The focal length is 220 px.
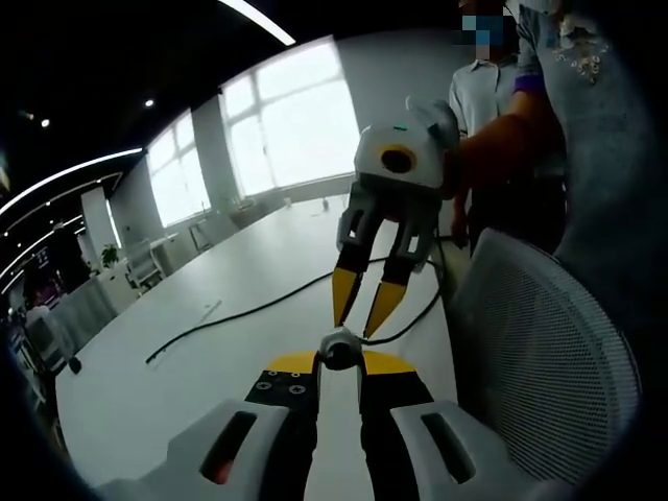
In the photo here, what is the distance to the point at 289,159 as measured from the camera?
2621mm

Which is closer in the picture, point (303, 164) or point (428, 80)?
point (428, 80)

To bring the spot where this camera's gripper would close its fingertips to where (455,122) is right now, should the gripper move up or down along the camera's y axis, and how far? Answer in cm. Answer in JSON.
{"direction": "up", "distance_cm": 16.0}

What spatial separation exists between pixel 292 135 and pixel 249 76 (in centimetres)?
126.1

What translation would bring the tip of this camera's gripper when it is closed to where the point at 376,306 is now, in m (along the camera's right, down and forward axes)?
(0.026, -0.017, 0.050)

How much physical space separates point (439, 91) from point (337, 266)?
2602 millimetres

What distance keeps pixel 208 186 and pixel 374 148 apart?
383.9cm

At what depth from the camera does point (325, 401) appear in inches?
9.84

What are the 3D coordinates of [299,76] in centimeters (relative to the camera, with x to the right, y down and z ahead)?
(-49.4, -221.0, 210.1)

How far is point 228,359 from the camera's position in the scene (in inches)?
13.80

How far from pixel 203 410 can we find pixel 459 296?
0.472 meters

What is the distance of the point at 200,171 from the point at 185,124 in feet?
3.524

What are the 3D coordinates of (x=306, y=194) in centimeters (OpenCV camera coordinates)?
(-40.4, -73.3, 270.6)

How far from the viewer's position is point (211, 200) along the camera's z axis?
321.2cm

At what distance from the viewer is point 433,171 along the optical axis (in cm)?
14.9

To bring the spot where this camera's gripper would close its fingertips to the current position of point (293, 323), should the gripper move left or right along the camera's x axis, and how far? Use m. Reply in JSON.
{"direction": "left", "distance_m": 0.094}

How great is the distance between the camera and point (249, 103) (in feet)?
7.943

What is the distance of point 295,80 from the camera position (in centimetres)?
213.5

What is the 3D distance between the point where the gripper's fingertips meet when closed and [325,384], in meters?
0.209

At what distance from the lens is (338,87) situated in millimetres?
2059

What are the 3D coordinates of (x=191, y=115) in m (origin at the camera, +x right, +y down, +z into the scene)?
(-2.577, -2.413, 2.684)

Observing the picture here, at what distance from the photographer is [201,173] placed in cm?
306.6

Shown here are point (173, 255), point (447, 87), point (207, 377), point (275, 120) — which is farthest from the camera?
point (173, 255)

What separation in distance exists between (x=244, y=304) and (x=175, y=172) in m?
4.299

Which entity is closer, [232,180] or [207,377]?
[207,377]

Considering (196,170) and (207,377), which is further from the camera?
(196,170)

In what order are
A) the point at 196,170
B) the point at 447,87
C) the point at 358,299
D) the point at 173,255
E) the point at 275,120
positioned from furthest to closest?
the point at 196,170 > the point at 173,255 > the point at 275,120 > the point at 447,87 > the point at 358,299
